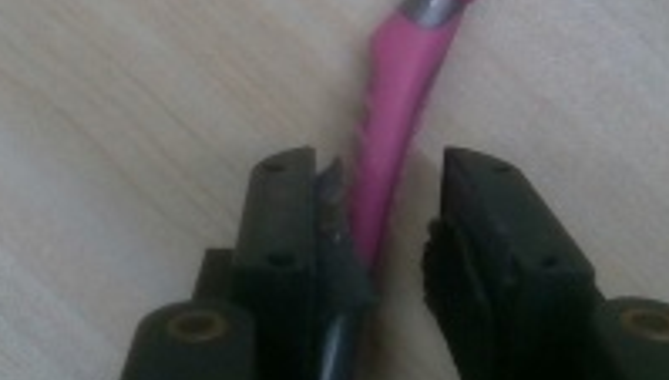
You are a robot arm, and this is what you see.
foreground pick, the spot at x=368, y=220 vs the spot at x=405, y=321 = the spot at x=368, y=220
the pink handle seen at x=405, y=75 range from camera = 11 cm
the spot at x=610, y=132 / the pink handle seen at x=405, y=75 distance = 3 cm
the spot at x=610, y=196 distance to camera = 12 cm
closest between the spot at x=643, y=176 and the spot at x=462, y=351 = the spot at x=462, y=351
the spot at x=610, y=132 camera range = 12 cm
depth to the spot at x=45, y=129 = 12 cm
